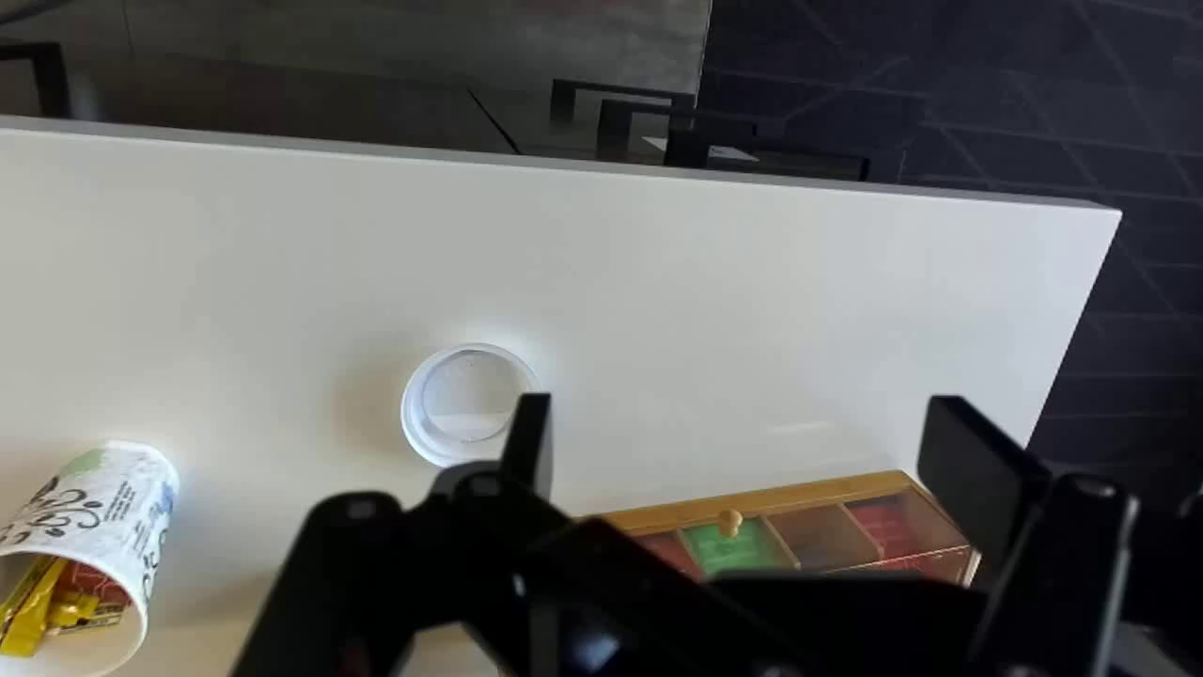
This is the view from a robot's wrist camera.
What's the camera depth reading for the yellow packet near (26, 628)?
Estimated at 34.8 cm.
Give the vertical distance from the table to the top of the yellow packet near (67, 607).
It reaches 7.9 cm.
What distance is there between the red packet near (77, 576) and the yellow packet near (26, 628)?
Around 2.9 cm, point to point.
